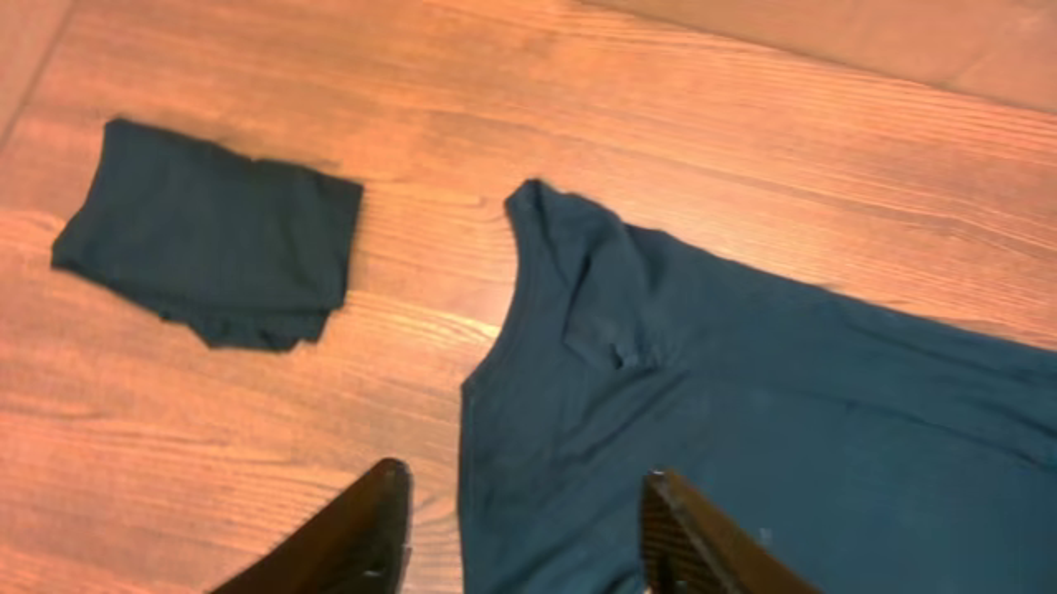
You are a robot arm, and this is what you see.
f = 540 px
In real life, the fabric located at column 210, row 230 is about 23 cm long.
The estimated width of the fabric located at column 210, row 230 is 16 cm.
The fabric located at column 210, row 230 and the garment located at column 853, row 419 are 61 cm apart.
